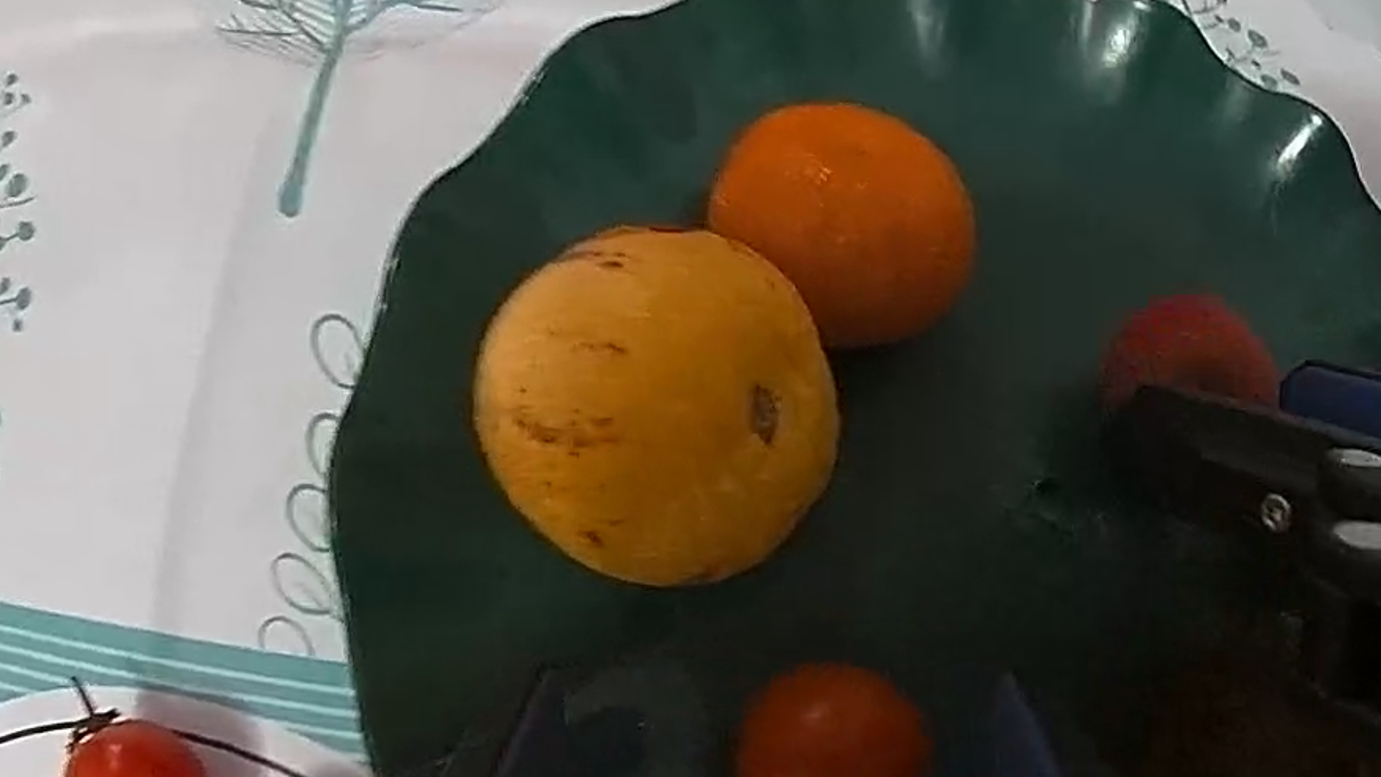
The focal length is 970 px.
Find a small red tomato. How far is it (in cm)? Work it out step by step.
Location: (829, 750)
Opposite edges: (734, 753), (929, 753)
Span in pixels = 929 − 734 = 195 px
True span ≈ 3.0 cm
Distance from the camera = focal length × true span ÷ span in pixels = 970 × 3.0 ÷ 195 = 14.9 cm
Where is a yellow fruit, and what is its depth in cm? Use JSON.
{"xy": [654, 421], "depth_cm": 12.3}
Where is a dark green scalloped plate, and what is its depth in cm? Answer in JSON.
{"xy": [1166, 131], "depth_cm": 20.0}
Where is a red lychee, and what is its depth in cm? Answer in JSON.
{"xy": [1183, 353], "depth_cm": 15.6}
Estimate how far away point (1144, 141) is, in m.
0.20
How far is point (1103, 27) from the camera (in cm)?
19.8
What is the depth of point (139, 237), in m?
0.17
